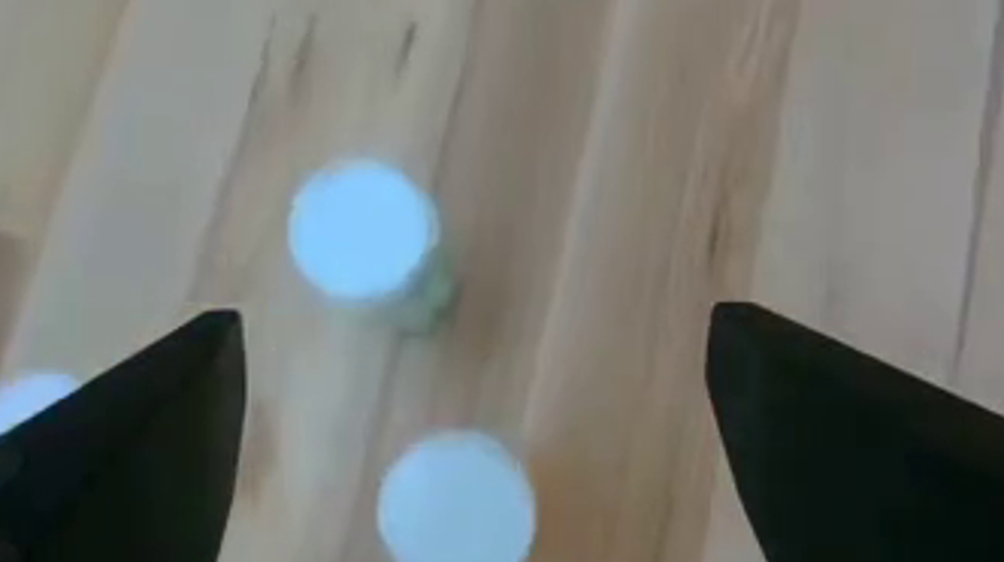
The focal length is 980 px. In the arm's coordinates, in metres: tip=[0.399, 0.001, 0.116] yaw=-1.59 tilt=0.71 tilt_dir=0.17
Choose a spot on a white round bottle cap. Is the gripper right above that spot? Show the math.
White round bottle cap: at (455, 490)
Where the gripper would land: (515, 442)
Offset right in the image ~ -0.009 m
Offset up in the image ~ -0.012 m
Image right, in the arm's axes = (cos(yaw), sin(yaw)) = (cos(-1.59), sin(-1.59)) = (-0.019, -1.000)
Image up, in the arm's axes = (-sin(yaw), cos(yaw)) = (1.000, -0.019)
Move = offset right * image right + offset up * image up = -0.009 * (-0.019, -1.000) + (-0.012) * (1.000, -0.019) = (-0.012, 0.009) m
New position = tip + move = (0.399, 0.001) + (-0.012, 0.009) = (0.387, 0.010) m
Length of the move = sqrt((-0.012)**2 + 0.009**2) = 0.015 m
Lined up (within 0.02 m)? 0.015 < 0.02, so yes
